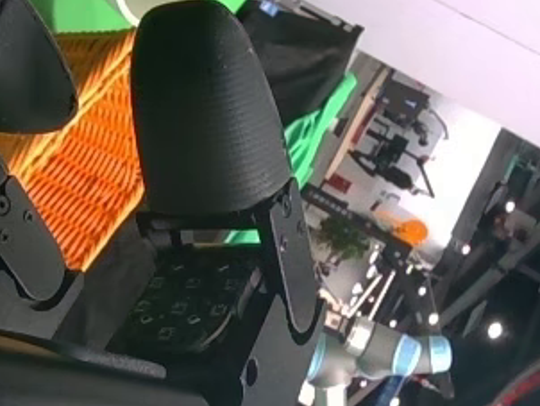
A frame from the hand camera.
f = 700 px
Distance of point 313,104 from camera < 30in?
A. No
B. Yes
A
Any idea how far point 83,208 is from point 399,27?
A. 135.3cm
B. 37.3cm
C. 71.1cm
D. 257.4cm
D
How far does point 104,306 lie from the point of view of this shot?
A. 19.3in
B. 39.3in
B
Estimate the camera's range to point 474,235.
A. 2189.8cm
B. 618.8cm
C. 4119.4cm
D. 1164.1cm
B
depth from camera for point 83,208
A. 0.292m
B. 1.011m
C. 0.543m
C
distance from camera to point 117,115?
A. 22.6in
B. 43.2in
A
